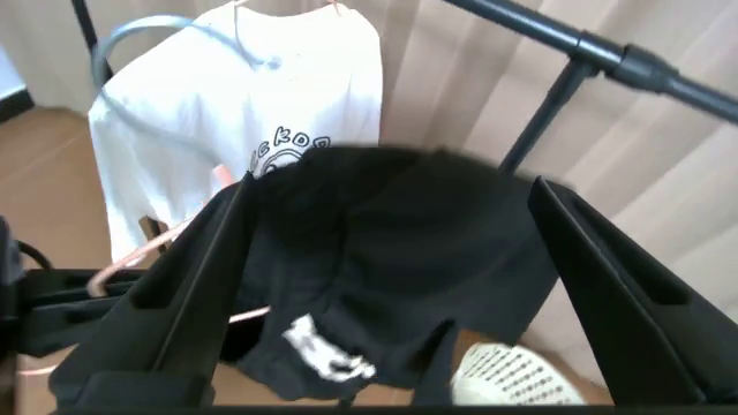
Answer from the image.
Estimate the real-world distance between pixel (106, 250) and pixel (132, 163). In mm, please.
1028
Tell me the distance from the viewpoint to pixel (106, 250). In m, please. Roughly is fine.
1.30
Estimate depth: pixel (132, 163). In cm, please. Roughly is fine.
49
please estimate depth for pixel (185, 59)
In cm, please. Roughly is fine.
45
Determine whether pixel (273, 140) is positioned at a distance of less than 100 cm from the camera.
yes
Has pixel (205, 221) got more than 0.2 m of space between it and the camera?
no
